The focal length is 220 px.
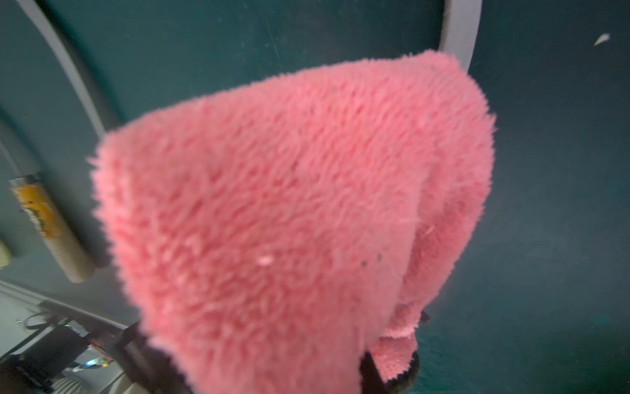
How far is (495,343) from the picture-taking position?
175 millimetres

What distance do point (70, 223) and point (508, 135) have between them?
46.5cm

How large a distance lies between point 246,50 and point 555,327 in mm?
274

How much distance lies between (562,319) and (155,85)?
0.332m

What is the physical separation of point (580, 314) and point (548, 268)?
4.1 cm

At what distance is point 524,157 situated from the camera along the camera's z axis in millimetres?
121

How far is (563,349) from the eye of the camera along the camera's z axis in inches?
6.31

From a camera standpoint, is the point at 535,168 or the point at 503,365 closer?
the point at 535,168

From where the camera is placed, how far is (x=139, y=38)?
15.7 cm

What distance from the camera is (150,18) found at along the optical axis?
0.149 m

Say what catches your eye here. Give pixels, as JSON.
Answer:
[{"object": "rag", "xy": [290, 211]}]

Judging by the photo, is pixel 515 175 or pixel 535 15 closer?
pixel 535 15

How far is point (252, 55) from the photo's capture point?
0.456 feet

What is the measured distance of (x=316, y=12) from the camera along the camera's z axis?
121mm

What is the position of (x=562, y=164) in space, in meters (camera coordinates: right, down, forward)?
(0.129, -0.014, 0.117)

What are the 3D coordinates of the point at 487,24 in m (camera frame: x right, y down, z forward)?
(0.079, -0.074, 0.104)

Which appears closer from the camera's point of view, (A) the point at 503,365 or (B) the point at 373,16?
(B) the point at 373,16

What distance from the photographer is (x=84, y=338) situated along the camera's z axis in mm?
397
